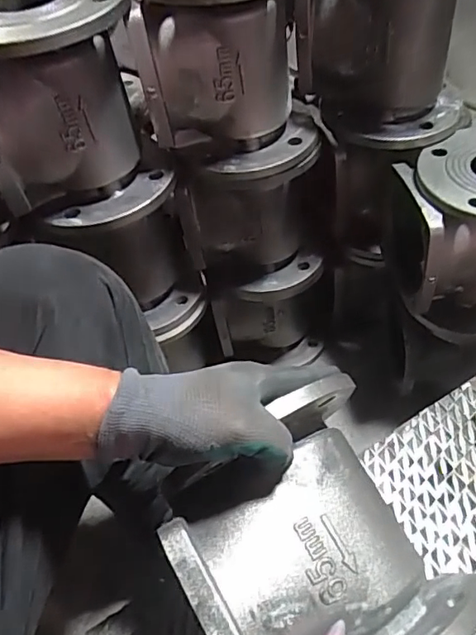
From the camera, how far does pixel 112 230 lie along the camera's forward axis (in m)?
0.63

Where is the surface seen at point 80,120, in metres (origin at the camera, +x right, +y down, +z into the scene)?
(-0.154, -0.195, 0.564)

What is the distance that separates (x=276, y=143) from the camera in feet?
2.24

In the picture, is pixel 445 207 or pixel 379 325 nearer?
pixel 445 207

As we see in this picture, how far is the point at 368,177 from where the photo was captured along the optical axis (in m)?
0.75

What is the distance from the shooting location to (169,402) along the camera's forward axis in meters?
0.35

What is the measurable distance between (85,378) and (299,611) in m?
0.20

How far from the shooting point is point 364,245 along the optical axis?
82.6 cm

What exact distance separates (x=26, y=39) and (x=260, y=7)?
0.800ft

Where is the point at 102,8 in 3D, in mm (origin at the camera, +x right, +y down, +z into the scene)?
(-121, -278, 515)

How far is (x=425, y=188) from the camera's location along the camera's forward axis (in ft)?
1.99

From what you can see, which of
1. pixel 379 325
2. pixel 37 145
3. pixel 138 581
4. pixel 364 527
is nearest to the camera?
pixel 364 527

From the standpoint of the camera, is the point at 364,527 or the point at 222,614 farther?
the point at 364,527

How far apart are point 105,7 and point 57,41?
0.206ft

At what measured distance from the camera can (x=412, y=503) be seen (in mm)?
563

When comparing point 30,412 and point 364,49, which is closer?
point 30,412

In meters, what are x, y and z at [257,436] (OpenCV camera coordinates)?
(0.013, 0.076, 0.344)

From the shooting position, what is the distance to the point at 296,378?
40.7cm

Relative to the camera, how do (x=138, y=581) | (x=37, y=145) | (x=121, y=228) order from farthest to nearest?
(x=138, y=581), (x=121, y=228), (x=37, y=145)

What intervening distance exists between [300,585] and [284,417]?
111 millimetres

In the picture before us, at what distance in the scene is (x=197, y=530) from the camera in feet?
1.24

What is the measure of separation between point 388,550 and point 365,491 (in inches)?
1.77

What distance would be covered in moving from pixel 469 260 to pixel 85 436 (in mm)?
484
